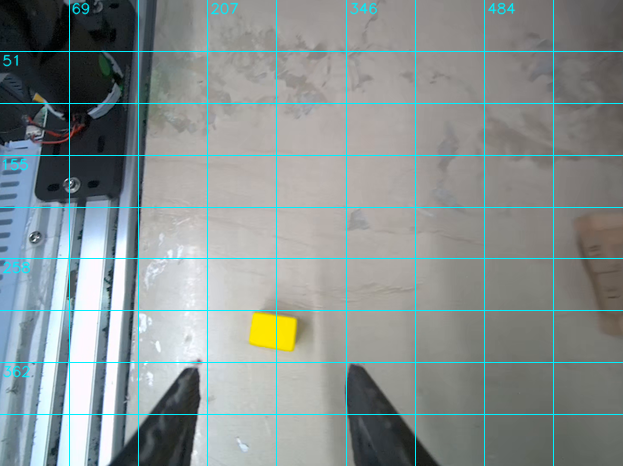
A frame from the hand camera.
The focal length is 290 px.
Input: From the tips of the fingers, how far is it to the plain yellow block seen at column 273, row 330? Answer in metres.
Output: 0.090
